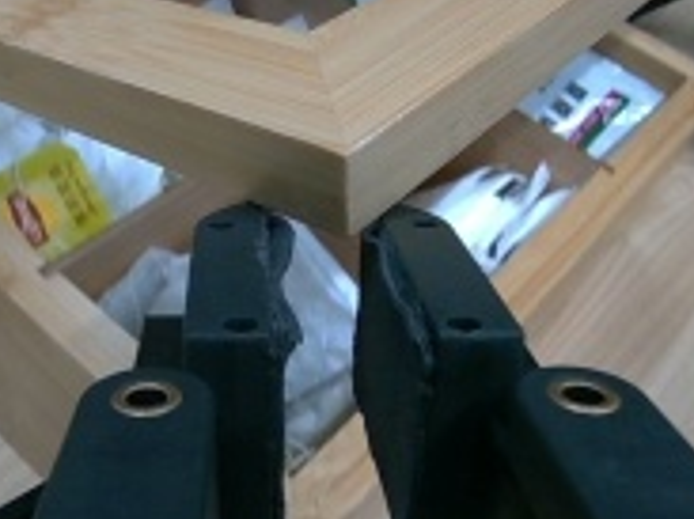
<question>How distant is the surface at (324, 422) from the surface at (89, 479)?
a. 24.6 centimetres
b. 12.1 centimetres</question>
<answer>b</answer>
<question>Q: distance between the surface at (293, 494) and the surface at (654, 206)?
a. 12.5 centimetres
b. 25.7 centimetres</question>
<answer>b</answer>
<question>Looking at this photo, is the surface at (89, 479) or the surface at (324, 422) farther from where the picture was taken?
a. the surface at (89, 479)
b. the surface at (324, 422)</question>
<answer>b</answer>
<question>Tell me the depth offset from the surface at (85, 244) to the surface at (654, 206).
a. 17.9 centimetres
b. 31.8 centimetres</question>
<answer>a</answer>
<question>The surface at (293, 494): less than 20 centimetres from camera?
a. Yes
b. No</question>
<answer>a</answer>
